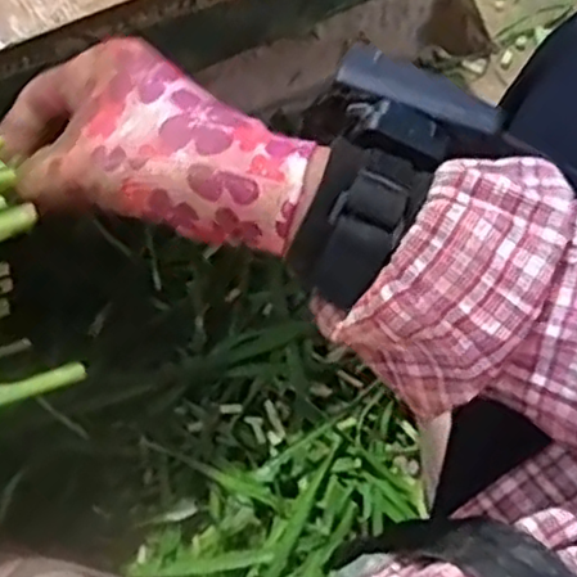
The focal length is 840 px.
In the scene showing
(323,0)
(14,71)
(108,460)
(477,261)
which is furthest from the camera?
(108,460)

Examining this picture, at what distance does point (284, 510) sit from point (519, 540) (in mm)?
380

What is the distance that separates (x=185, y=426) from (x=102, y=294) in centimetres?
13.4

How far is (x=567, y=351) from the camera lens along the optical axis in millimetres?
318

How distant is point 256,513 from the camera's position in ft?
2.31

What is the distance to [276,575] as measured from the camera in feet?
2.31

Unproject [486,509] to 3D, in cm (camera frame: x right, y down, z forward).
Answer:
(9.4, 10.6, 42.1)

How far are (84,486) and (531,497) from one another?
418 millimetres

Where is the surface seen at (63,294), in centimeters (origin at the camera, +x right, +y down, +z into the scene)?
(-19.4, 0.6, 71.1)

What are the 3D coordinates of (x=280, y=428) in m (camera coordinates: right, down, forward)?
(-0.008, 0.119, 0.728)

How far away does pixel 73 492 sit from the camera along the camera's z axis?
0.71 metres

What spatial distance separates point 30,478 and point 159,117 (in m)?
0.47

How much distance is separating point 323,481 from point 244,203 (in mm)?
454

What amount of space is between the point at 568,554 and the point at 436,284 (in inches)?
5.42

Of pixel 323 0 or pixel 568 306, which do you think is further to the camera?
pixel 323 0

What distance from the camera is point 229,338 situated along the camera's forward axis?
2.369ft

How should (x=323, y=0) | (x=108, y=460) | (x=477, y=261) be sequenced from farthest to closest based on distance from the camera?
1. (x=108, y=460)
2. (x=323, y=0)
3. (x=477, y=261)

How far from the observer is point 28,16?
432 mm

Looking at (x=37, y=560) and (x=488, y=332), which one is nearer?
(x=488, y=332)

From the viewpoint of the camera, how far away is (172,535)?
71.0 cm

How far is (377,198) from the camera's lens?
1.046 feet

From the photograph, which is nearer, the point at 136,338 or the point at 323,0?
the point at 323,0

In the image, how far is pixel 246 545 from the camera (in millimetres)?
711
